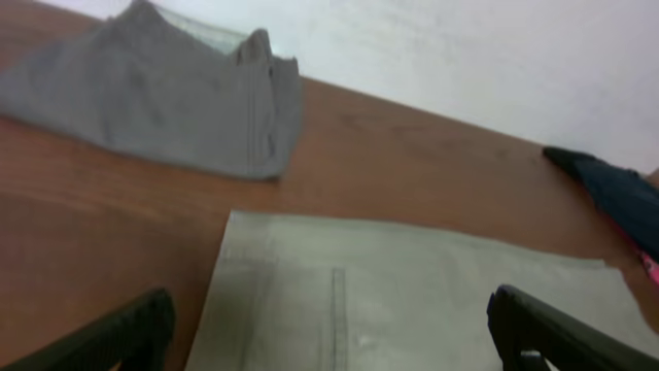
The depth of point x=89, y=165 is 12.8 in.
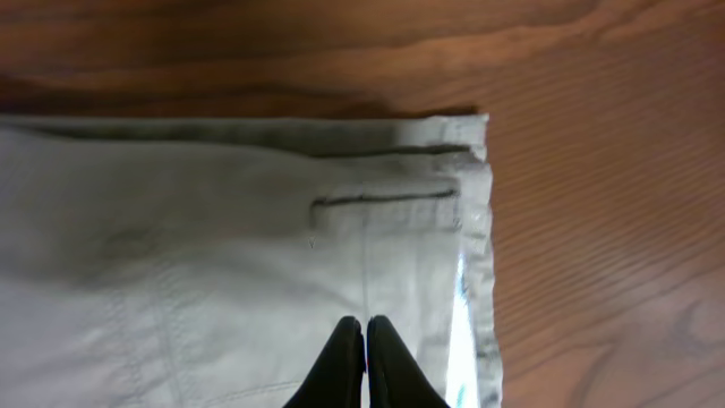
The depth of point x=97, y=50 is 5.3 in.
